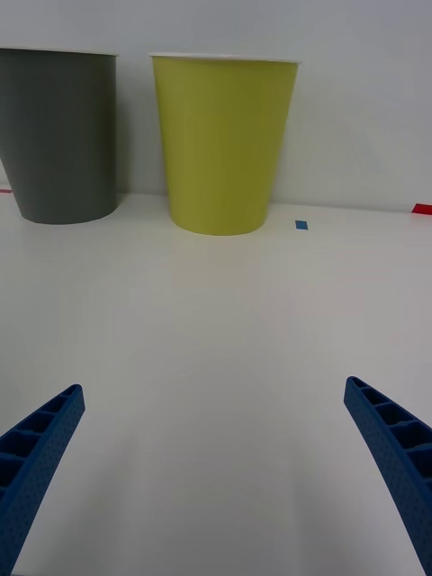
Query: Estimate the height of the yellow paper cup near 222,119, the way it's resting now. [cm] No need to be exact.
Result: It's 23 centimetres tall.
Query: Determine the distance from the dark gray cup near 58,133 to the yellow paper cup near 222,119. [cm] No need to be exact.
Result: They're about 23 centimetres apart.
